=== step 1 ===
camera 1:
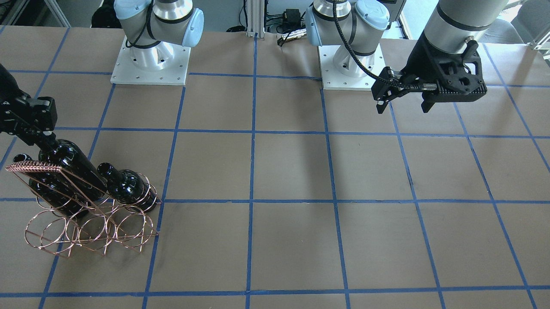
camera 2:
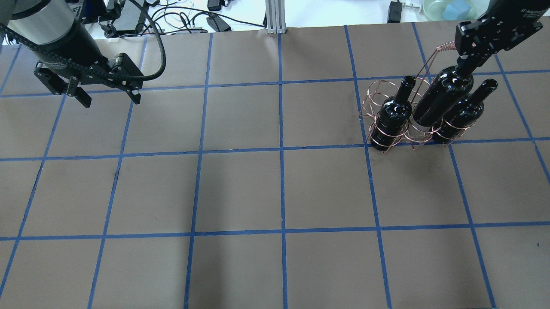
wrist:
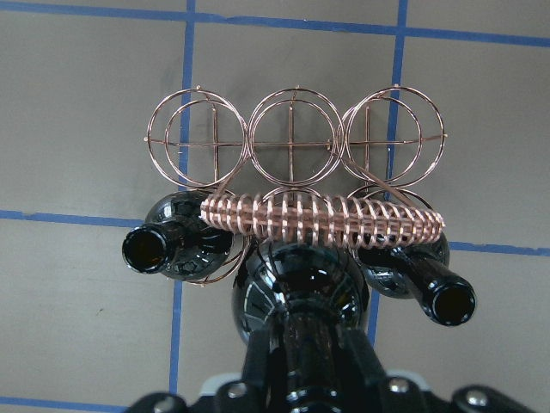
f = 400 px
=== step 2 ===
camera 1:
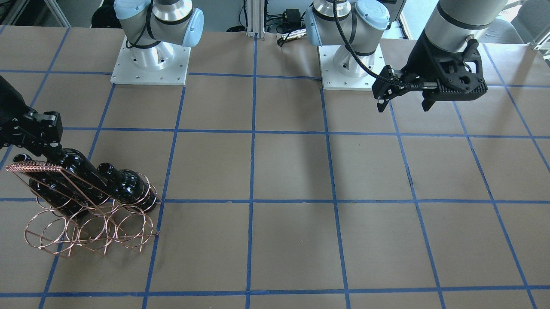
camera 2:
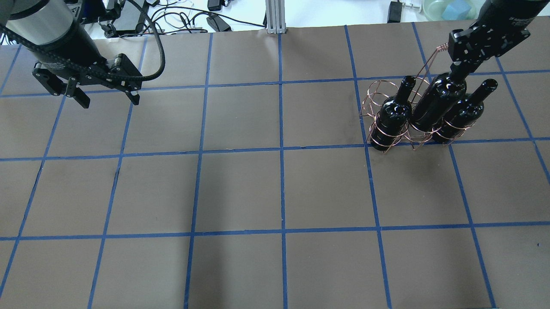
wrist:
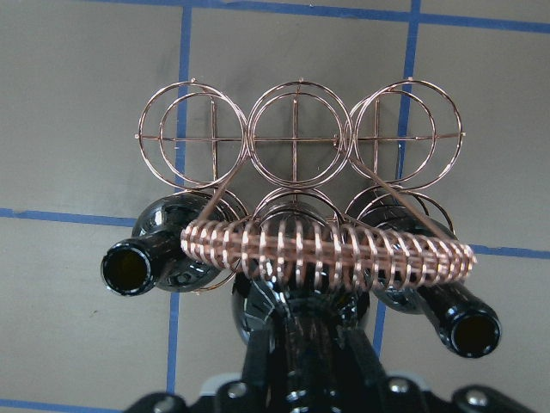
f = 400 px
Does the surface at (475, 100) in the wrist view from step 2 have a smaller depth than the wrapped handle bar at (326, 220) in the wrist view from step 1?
no
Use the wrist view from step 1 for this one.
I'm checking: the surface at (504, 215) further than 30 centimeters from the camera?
yes
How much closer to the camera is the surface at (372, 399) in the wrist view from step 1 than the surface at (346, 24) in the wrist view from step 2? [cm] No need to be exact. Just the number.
31
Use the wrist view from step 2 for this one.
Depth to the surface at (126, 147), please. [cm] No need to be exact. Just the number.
44
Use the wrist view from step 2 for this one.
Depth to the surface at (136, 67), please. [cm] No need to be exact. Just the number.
42
